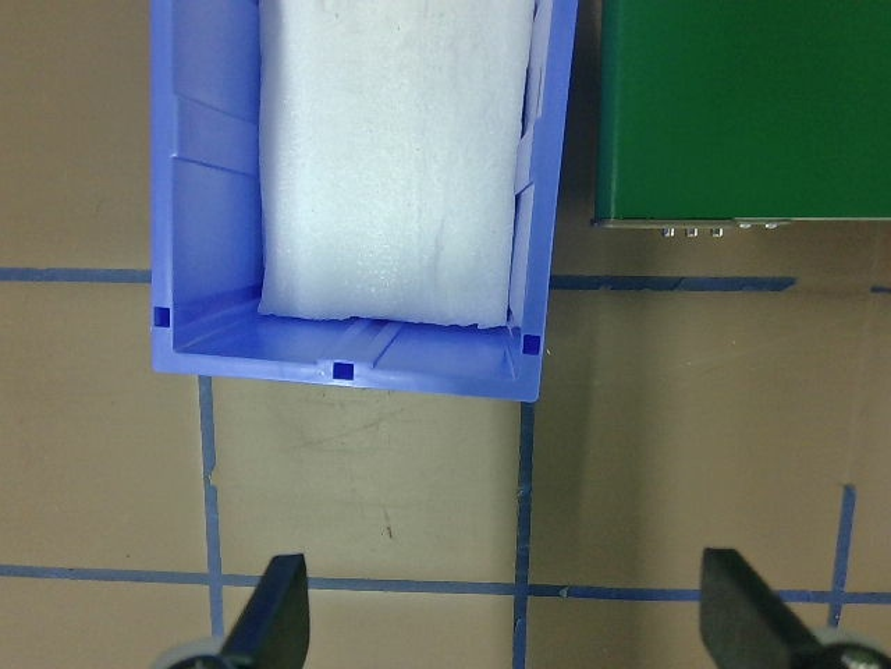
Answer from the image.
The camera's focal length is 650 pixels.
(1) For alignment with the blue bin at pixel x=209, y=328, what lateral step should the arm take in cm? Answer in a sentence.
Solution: The horizontal offset in the image from the tool tip to the blue bin at pixel x=209, y=328 is 15.0 centimetres left.
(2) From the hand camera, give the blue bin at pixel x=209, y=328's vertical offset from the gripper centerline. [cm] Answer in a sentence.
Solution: Looking through the wrist camera, the vertical separation between the gripper's forward line and the blue bin at pixel x=209, y=328 is 3.9 centimetres up.
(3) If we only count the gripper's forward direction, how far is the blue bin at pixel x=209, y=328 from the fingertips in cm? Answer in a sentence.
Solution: The gripper's remaining advance to be level with the blue bin at pixel x=209, y=328 is 21.0 centimetres.
